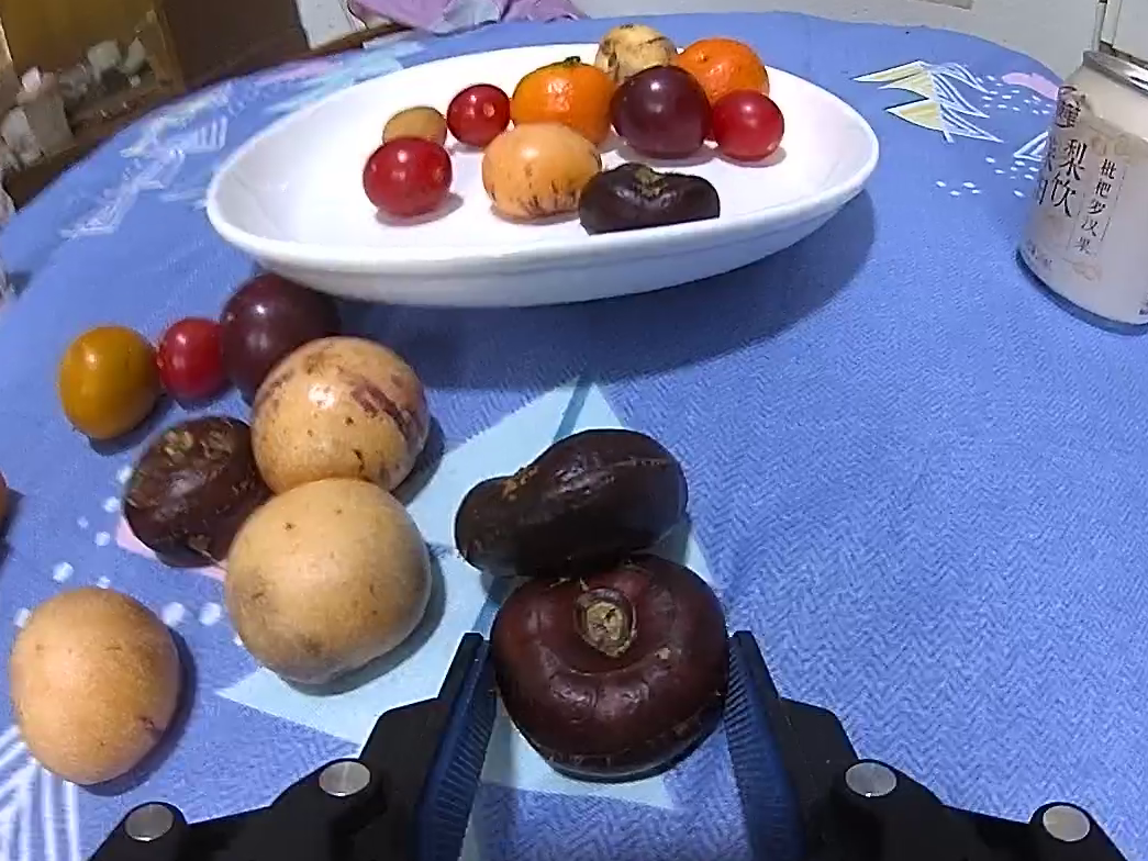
Shove the drink can seen at <1128, 170> toward the dark purple fruit seen at <658, 105>: does it go left or right in this picture? Answer: left
In the horizontal range covered by the drink can seen at <1128, 170> and the dark purple fruit seen at <658, 105>, is the dark purple fruit seen at <658, 105> at the left or right end? Answer: left
Pulled directly away from the camera, would the dark wrinkled fruit seen at <603, 492> lead the way ahead of the dark purple fruit seen at <658, 105>? Answer: no
If the goal is to get the white plate seen at <286, 200> nearer the photo's vertical midline, should I tap its left or right side? Answer: left
